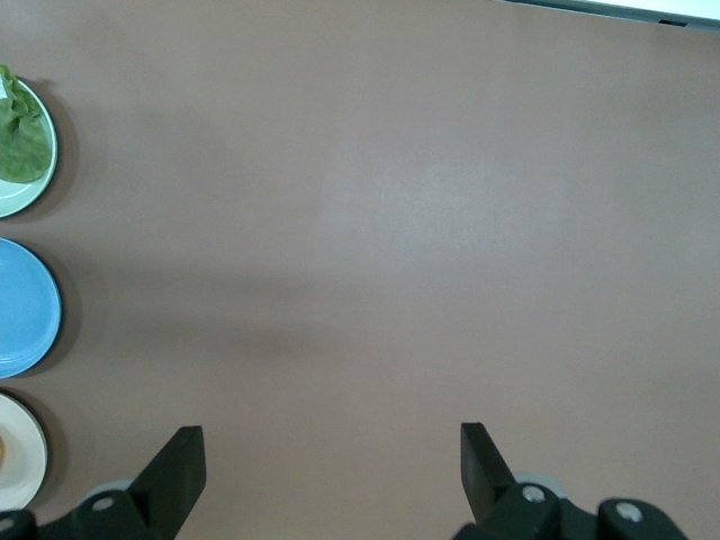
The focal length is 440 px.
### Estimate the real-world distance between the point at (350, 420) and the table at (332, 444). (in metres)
0.046

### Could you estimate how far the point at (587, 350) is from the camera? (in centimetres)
63.0

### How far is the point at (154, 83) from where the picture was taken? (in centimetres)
59.3

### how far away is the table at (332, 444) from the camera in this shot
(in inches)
25.0

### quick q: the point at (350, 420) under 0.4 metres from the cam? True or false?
false

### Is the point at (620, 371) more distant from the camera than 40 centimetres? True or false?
true

